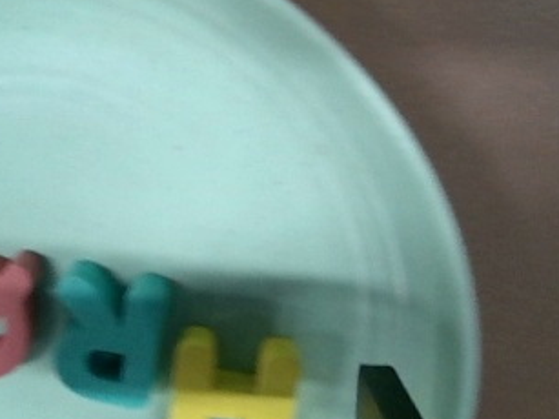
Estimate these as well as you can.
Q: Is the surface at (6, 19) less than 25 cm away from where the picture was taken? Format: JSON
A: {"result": true}
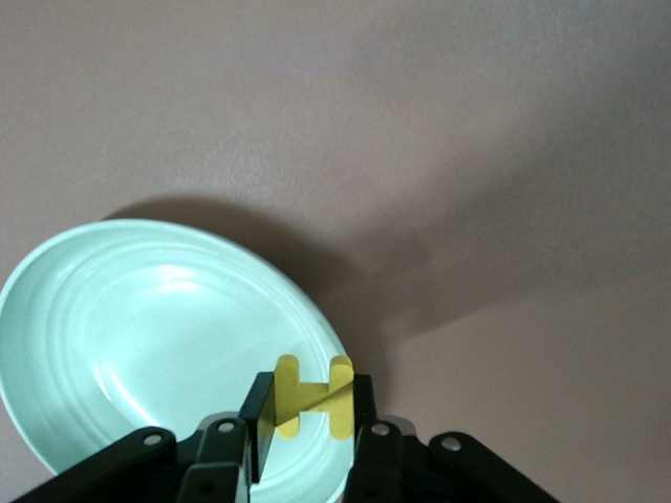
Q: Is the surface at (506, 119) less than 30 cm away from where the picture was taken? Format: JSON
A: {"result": true}
